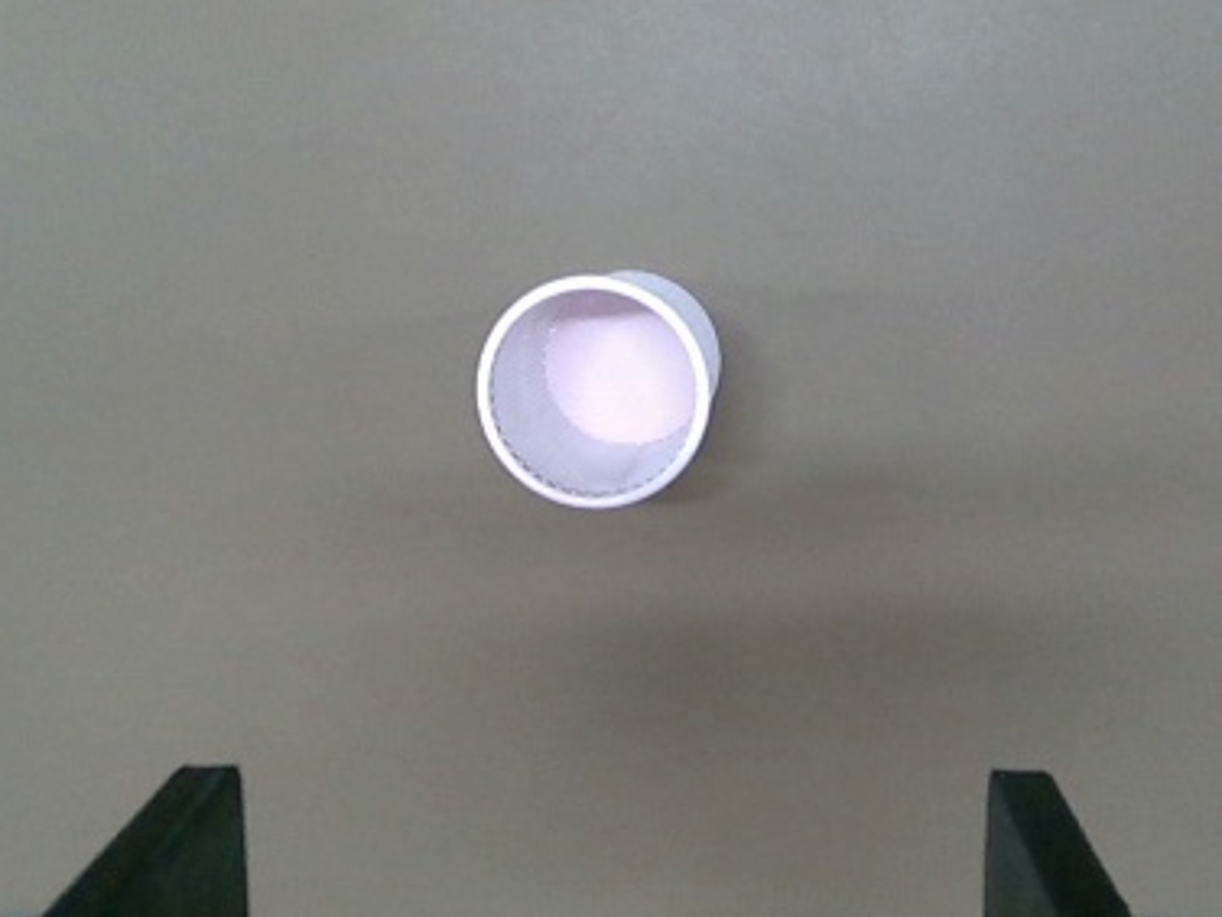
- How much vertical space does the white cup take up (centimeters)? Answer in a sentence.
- As it sits, the white cup is 8.7 cm tall.
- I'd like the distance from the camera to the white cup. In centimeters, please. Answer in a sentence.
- The white cup has a depth from the camera of 57.2 cm.
